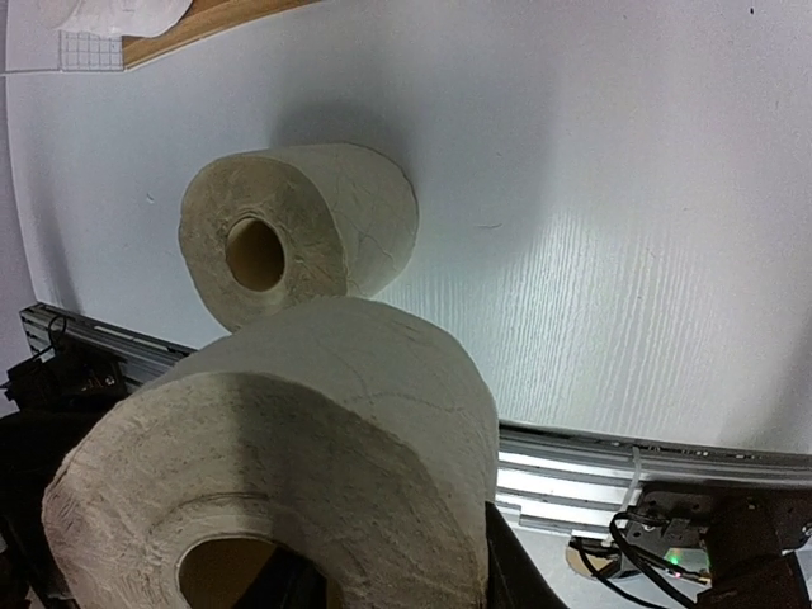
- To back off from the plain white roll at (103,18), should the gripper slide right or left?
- right
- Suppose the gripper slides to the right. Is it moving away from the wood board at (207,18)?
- yes
